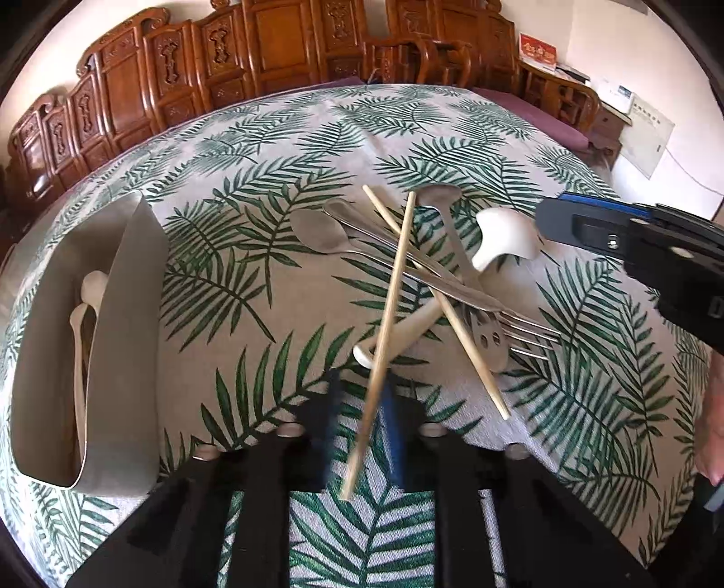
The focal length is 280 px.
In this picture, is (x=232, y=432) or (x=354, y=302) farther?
(x=354, y=302)

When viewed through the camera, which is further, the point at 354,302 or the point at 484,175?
the point at 484,175

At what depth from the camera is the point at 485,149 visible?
0.883ft

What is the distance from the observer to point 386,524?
3.69 inches

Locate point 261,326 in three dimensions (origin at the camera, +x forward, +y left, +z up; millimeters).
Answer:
(147, 56, -10)

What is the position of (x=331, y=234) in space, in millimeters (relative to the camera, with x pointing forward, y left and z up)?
(184, 20, 50)

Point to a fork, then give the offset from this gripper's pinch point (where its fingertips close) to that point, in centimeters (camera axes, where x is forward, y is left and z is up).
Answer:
(525, 330), offset (1.3, -9.6, 2.1)

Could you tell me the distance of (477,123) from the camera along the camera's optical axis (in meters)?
0.328

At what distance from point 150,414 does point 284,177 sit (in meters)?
0.218

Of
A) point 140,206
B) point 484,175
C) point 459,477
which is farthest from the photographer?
point 484,175

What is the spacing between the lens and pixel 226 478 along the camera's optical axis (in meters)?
0.063

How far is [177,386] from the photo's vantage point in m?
0.127

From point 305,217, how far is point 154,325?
0.423 ft

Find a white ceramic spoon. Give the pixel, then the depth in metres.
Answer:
(502, 240), 0.158 metres

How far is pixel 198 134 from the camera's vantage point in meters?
0.335

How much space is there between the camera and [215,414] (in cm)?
12.0

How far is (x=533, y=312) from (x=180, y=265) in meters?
0.246

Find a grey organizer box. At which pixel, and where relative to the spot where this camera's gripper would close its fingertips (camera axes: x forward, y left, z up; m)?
(131,317), offset (-0.014, 0.128, 0.030)

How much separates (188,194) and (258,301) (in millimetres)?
175

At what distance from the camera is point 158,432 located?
0.110 metres
